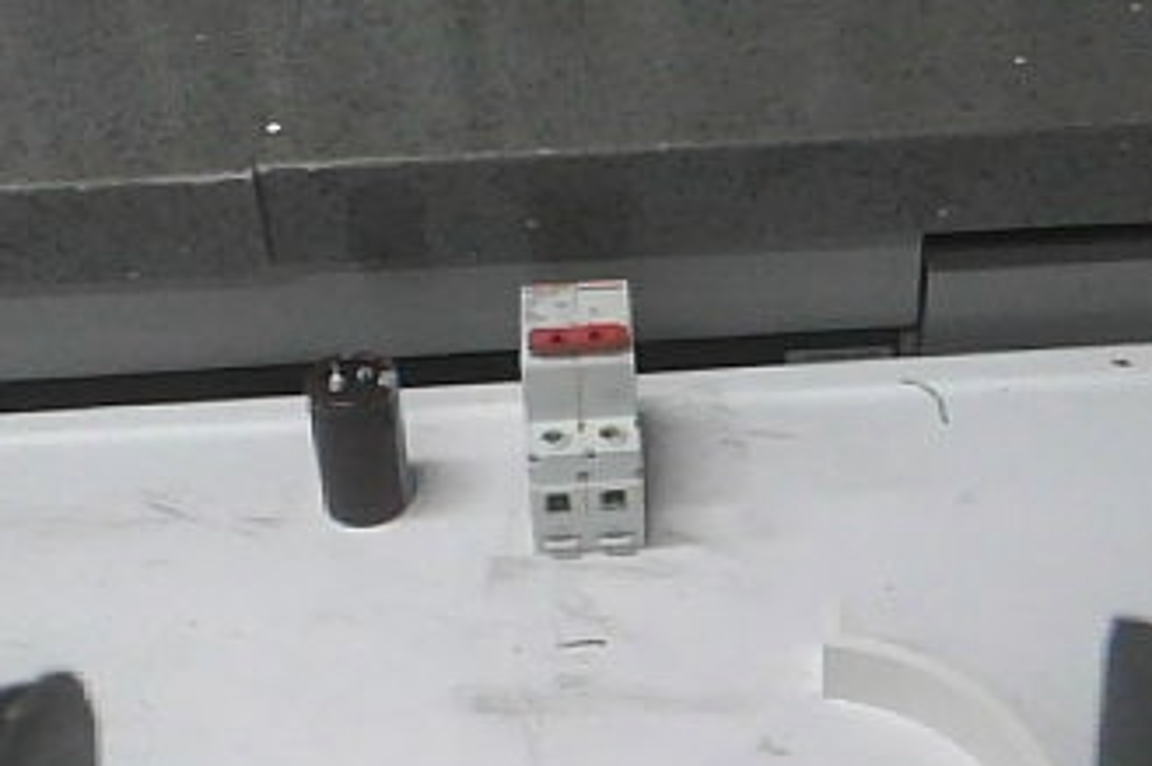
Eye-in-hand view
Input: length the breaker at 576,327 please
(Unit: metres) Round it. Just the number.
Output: 0.08
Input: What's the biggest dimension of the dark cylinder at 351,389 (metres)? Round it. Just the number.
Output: 0.06
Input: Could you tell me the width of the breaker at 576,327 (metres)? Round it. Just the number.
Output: 0.03
